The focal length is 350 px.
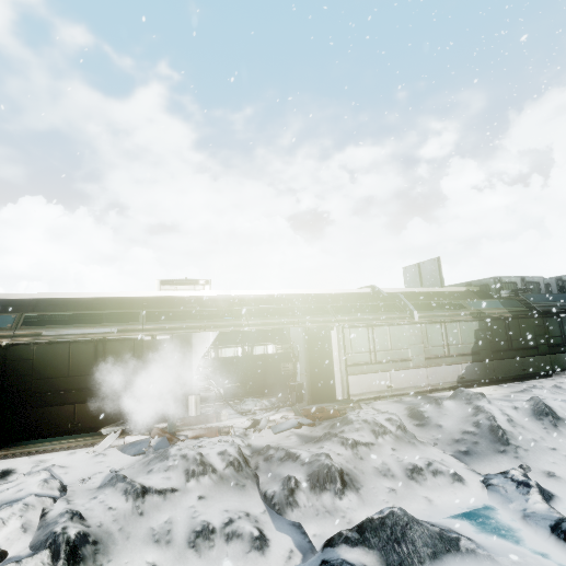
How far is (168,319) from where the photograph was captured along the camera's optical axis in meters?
17.5

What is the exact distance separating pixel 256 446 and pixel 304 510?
284cm

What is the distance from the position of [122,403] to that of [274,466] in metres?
5.24

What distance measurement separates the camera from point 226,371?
19.9 metres

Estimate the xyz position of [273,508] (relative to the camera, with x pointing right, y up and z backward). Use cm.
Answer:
(-21, -440, -687)

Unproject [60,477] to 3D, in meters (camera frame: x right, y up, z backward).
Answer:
(-4.93, -4.34, -7.65)

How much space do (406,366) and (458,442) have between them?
4369 mm

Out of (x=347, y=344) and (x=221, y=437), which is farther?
(x=347, y=344)

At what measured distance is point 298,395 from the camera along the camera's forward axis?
12701 mm

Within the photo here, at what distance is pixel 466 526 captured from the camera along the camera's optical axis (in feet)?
22.4

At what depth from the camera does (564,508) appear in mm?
7310

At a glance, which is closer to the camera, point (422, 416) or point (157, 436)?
point (157, 436)

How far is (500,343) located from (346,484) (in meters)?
12.2

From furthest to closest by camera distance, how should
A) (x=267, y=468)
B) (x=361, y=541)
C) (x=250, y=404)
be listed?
(x=250, y=404) → (x=267, y=468) → (x=361, y=541)

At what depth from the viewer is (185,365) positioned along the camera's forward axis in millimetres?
10960

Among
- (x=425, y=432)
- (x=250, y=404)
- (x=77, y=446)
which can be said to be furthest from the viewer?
(x=250, y=404)

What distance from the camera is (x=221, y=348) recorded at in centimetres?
2001

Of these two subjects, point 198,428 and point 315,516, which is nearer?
point 315,516

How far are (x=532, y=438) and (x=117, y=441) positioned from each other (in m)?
11.2

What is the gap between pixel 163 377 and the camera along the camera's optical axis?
11.1 metres

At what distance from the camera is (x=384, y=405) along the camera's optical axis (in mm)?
12880

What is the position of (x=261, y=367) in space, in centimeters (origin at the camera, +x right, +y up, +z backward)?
(-133, -503, -2065)

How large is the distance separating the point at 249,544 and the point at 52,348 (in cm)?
782
